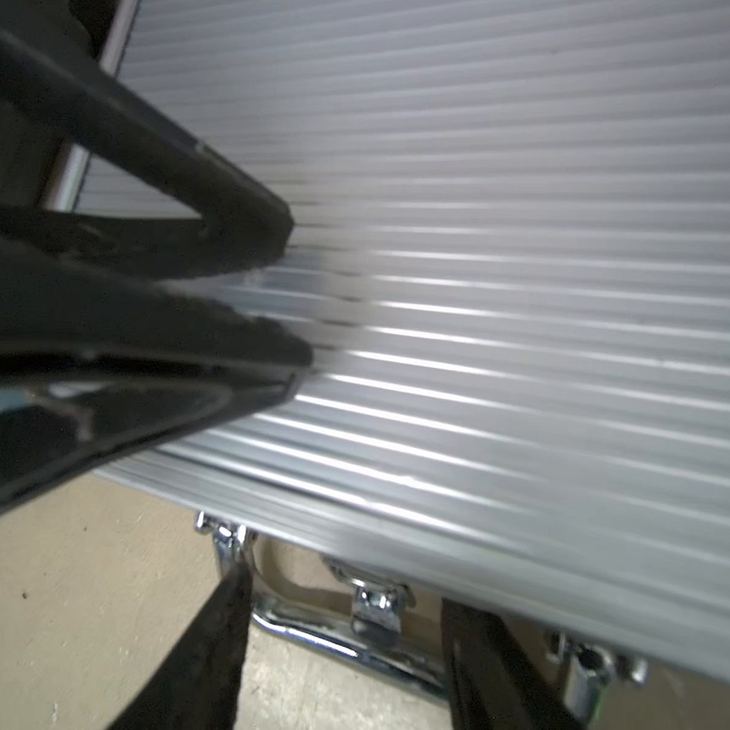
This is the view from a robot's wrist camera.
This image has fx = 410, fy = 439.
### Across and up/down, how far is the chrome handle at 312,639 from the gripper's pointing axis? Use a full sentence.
To line the gripper up with the chrome handle at 312,639 in its own frame, it should move 1.2 centimetres left and 4.6 centimetres down.

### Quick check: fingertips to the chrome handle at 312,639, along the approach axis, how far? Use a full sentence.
In the pointing direction, the distance still to close between the jaws and the chrome handle at 312,639 is 1.9 centimetres.

